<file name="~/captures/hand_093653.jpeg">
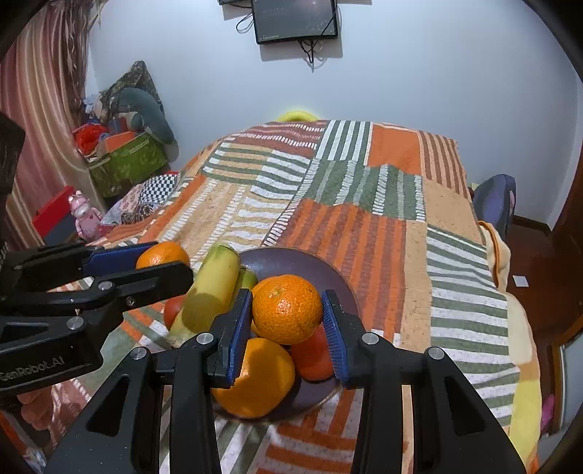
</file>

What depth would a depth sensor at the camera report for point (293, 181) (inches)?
around 15.4 inches
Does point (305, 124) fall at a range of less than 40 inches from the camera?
yep
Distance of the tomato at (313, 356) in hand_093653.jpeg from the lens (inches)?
around 6.0 inches
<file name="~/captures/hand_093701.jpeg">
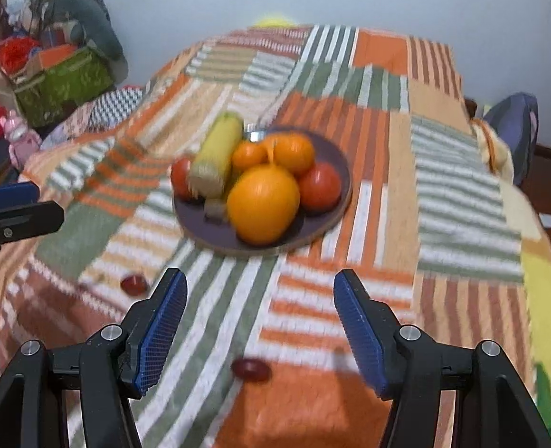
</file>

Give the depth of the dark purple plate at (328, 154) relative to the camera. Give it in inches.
around 12.8 inches
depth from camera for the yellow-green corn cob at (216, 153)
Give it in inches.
around 10.3 inches
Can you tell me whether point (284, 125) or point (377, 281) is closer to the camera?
point (377, 281)
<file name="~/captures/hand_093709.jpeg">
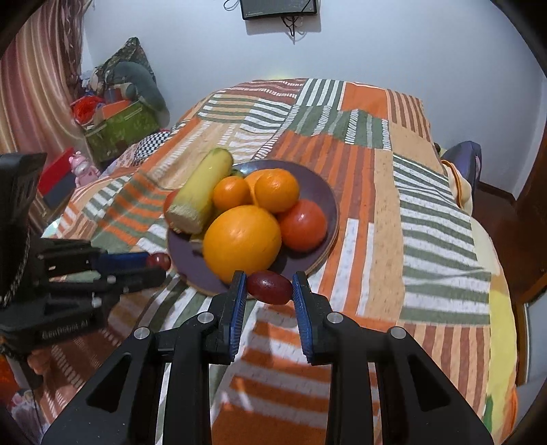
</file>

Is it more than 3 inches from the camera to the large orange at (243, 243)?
yep
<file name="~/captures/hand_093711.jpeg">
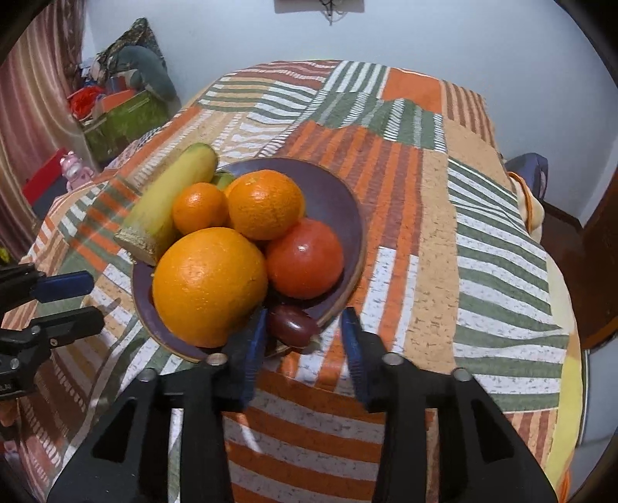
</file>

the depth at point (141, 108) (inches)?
around 38.9 inches
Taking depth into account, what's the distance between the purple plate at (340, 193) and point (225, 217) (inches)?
around 3.8 inches
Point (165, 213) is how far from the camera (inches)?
around 5.0 inches
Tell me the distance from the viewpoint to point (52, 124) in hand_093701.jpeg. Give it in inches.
around 46.1 inches
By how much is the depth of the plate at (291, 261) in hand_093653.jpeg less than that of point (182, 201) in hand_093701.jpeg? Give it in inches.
2.2 inches
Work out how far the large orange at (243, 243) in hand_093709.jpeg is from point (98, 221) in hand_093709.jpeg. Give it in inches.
around 11.0 inches
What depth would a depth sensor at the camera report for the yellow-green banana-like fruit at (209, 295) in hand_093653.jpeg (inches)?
around 6.9 inches
